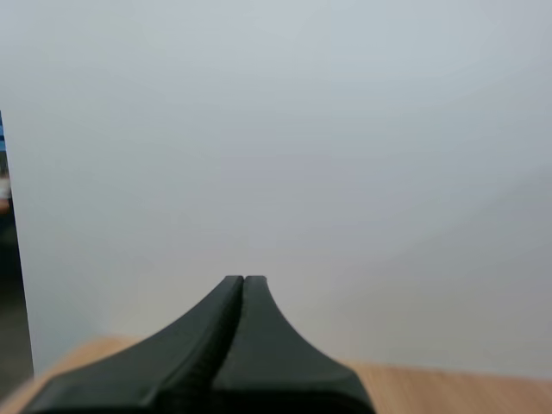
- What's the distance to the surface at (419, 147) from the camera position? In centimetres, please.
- Its depth is about 44.7 cm.
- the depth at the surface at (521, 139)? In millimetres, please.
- Around 435 mm.
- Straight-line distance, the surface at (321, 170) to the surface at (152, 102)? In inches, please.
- Around 9.9 in, point to point.
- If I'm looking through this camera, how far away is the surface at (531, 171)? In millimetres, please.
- About 441 mm from the camera.
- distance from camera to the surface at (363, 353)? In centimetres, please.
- I'd say 50.6 cm.
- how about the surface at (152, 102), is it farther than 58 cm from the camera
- no
